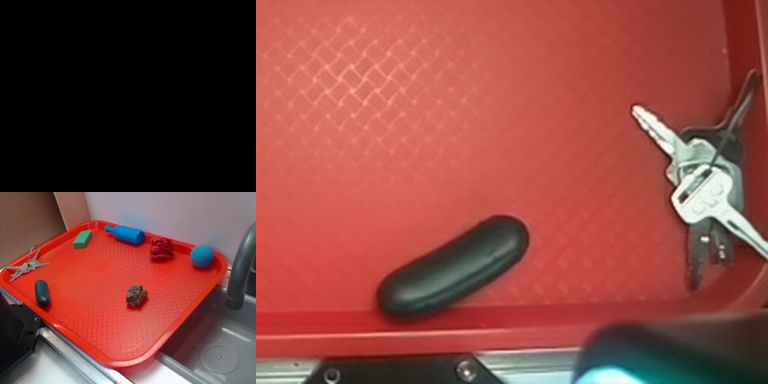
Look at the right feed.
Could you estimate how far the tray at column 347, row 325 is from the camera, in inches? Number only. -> 10.7
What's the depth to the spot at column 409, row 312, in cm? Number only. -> 27.3
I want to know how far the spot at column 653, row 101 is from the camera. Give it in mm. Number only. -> 327
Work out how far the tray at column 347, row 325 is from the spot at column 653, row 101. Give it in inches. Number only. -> 7.3
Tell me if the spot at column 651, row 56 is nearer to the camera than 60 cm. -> yes
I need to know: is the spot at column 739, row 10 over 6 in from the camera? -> yes
